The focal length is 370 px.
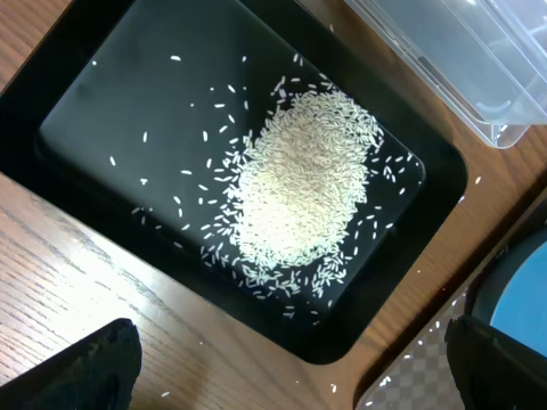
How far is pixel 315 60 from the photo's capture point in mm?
267

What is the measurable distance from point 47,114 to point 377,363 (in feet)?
1.04

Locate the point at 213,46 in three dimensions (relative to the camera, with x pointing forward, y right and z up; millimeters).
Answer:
(259, -41, 110)

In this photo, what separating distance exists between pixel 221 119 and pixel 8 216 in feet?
0.52

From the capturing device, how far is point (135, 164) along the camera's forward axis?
0.26m

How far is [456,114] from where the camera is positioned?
11.70 inches

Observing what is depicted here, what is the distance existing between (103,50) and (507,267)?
34.6cm

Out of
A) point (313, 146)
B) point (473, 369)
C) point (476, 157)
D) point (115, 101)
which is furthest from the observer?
point (476, 157)

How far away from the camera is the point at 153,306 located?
0.28 m

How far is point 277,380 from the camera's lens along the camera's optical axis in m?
0.30

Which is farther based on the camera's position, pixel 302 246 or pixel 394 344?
pixel 394 344

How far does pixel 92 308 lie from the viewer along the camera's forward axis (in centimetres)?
27.2

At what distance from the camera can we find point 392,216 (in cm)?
29.8

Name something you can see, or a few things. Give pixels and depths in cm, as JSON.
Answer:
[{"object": "black tray", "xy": [49, 114], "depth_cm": 24.8}]

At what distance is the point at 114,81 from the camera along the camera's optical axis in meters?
0.25

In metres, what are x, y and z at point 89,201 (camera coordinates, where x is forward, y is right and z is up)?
(0.256, -0.124, 0.003)

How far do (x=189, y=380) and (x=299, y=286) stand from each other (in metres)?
0.11

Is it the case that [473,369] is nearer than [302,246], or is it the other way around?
[473,369]
